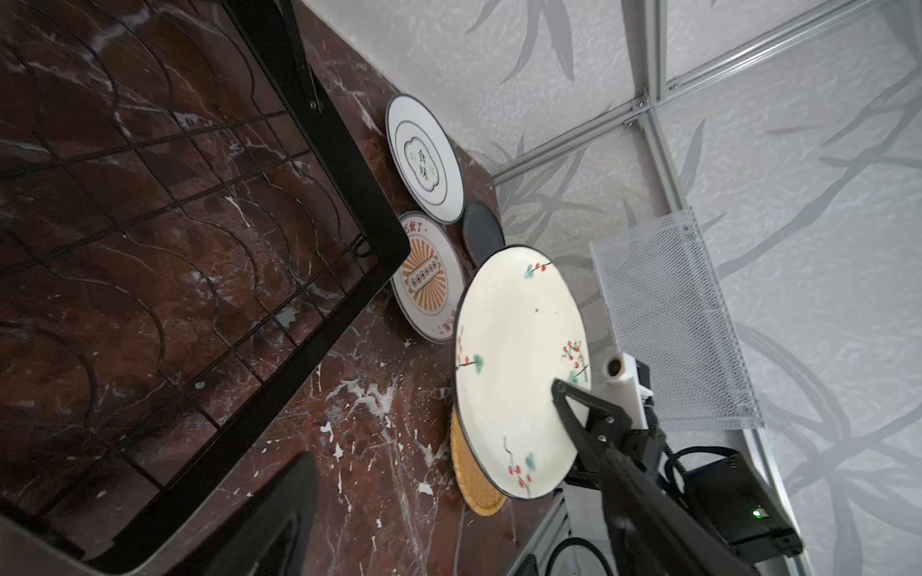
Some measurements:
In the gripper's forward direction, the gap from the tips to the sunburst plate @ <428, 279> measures 0.362 metres.
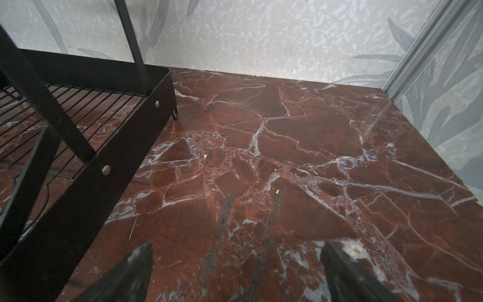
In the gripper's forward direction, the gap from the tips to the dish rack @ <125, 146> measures 0.088 metres.
